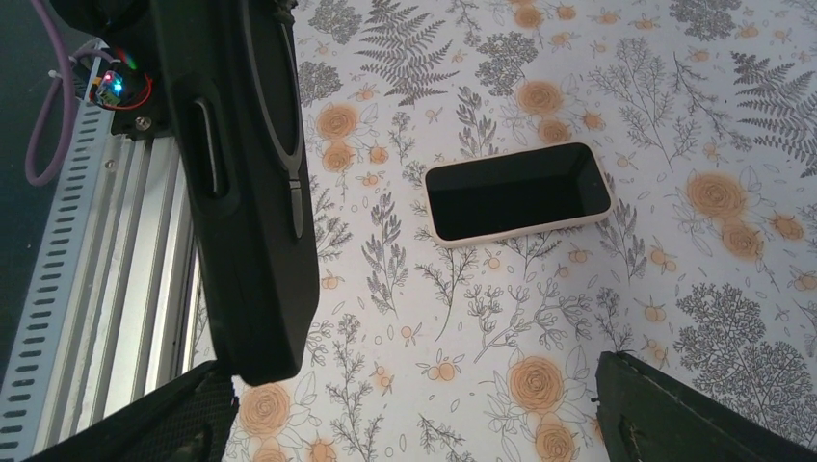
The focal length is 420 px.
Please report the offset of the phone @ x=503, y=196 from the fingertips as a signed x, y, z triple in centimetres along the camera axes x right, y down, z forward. (7.6, -6.6, 25.0)
